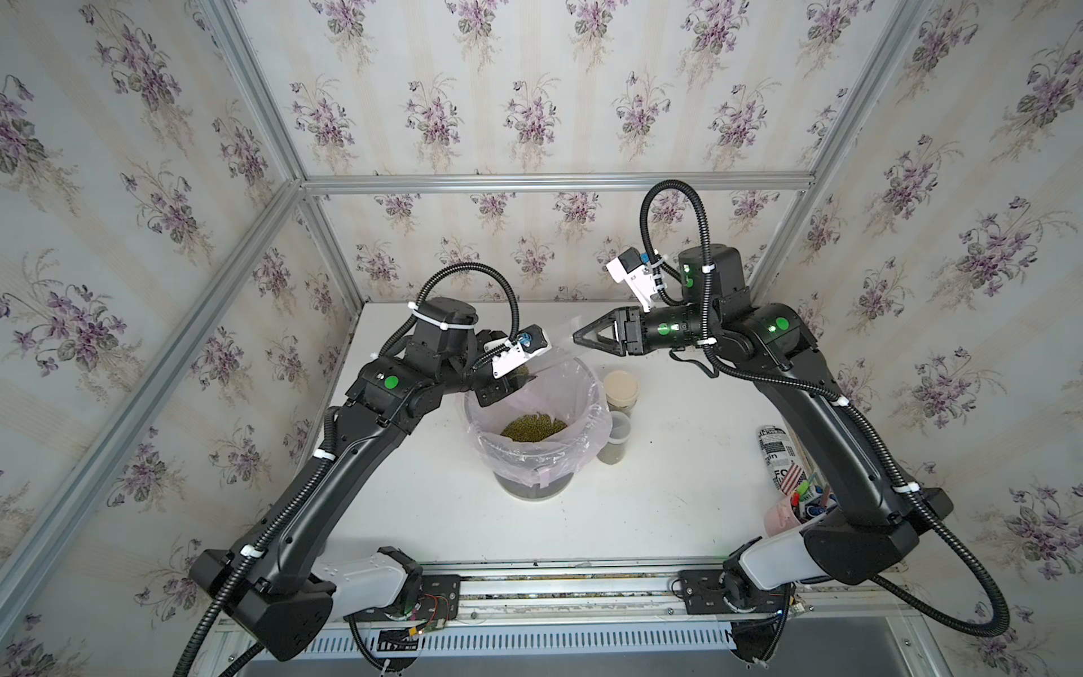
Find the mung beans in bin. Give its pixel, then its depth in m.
(531, 428), 0.933 m
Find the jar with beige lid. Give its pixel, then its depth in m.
(622, 394), 0.856 m
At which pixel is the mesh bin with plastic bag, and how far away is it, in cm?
(535, 441), 65.9 cm
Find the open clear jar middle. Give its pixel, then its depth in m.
(613, 453), 0.912 m
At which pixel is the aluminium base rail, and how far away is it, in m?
(580, 610), 0.738 m
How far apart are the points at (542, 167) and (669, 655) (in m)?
1.008
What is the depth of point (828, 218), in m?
0.968
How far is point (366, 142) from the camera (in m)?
0.908
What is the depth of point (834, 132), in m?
0.896
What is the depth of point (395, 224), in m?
1.073
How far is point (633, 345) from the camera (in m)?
0.538
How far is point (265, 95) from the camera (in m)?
0.804
